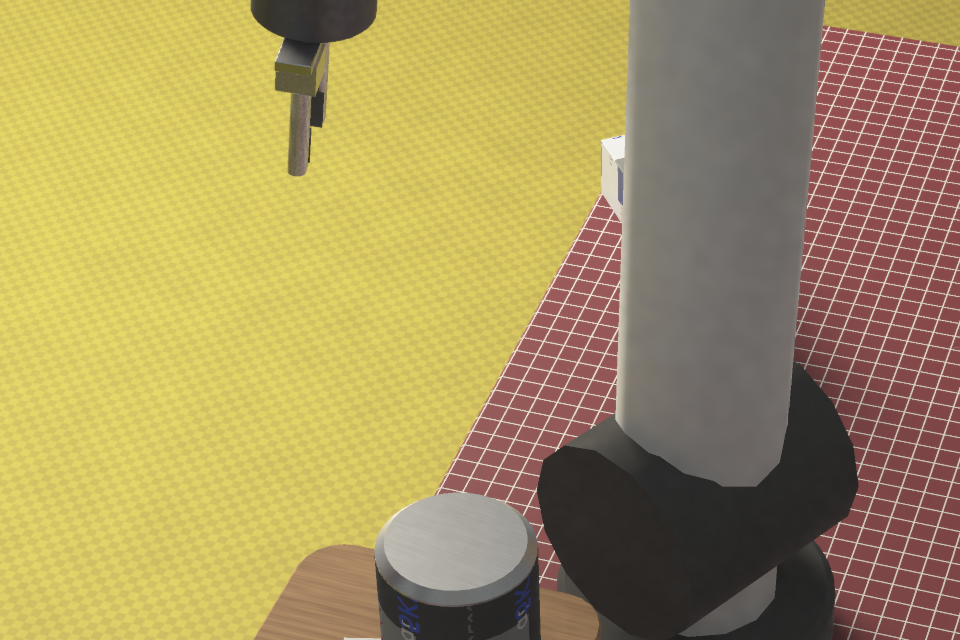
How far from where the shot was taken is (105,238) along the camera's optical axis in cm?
323.8

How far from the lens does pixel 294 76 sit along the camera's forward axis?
136.3cm

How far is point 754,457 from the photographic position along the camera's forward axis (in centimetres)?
124.4

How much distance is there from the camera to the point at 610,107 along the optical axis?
342.1cm

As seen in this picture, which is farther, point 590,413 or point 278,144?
point 278,144

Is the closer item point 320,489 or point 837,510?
point 837,510

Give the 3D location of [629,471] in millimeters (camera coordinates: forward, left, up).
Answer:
(1237, -68, -69)

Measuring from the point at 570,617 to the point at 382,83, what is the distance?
7.538ft

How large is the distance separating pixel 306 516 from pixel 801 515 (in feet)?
5.25

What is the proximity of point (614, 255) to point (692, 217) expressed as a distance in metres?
0.46

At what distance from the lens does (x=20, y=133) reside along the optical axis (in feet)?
11.22

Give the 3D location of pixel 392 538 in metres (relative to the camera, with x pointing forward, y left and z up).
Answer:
(1.098, 0.035, -0.088)

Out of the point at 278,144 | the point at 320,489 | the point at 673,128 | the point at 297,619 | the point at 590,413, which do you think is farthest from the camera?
the point at 278,144

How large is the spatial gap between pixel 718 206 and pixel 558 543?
23.6 centimetres

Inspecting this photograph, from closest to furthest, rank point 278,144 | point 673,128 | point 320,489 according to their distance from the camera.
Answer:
point 673,128, point 320,489, point 278,144

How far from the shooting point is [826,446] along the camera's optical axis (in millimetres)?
1281

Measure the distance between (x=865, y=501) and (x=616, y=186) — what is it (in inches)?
11.33

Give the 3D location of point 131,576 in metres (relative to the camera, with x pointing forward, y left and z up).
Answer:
(2.776, 0.355, -0.261)

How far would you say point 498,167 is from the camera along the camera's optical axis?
130.95 inches

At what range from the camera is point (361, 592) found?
1250 mm

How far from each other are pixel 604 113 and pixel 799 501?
2.17 m

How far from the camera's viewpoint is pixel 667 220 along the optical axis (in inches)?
45.60

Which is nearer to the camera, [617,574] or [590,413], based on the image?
[617,574]
